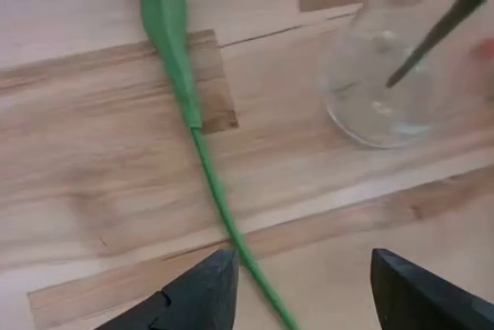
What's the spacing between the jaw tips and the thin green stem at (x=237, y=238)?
49 millimetres
